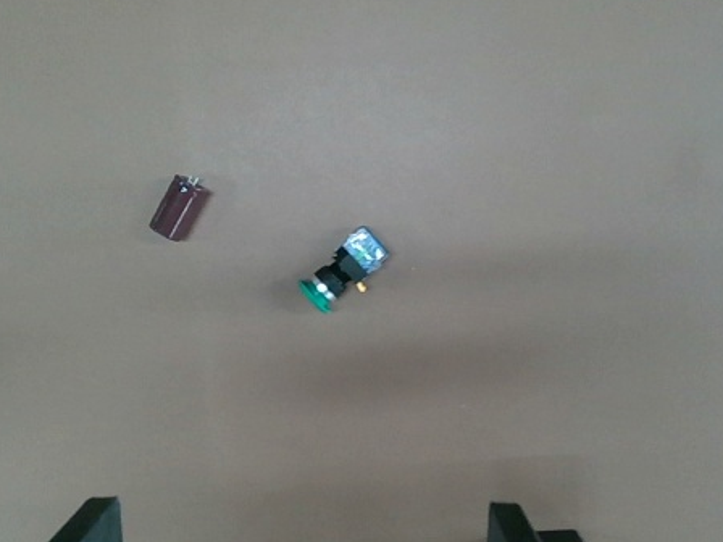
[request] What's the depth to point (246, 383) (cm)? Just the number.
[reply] 57.0
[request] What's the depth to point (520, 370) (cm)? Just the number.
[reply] 56.7
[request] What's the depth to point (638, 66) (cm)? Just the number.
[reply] 53.3
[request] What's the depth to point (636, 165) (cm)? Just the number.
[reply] 54.3
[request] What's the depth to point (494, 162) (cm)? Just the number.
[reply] 54.3
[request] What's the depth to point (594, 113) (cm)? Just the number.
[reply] 53.8
